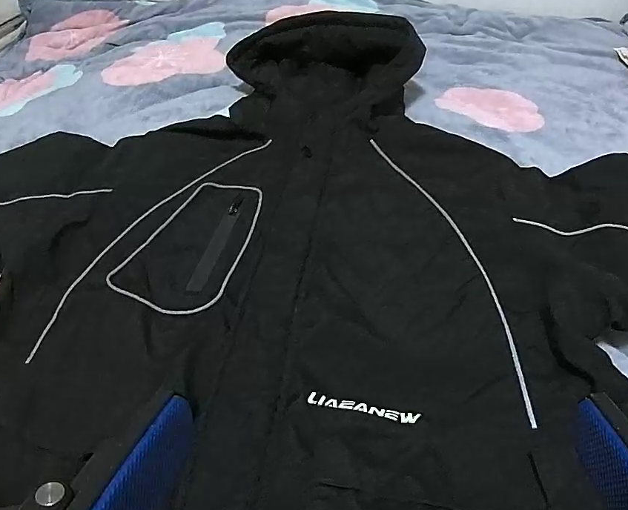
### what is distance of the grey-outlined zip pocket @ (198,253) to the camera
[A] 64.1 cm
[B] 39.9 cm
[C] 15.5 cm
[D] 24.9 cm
[B] 39.9 cm

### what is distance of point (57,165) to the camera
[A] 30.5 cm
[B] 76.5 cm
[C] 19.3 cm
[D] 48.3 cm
[D] 48.3 cm

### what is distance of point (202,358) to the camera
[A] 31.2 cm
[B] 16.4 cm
[A] 31.2 cm

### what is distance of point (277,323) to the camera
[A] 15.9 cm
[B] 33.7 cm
[B] 33.7 cm

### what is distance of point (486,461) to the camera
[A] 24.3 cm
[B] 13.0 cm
[A] 24.3 cm

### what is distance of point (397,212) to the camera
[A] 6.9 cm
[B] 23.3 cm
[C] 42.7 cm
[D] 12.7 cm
[C] 42.7 cm

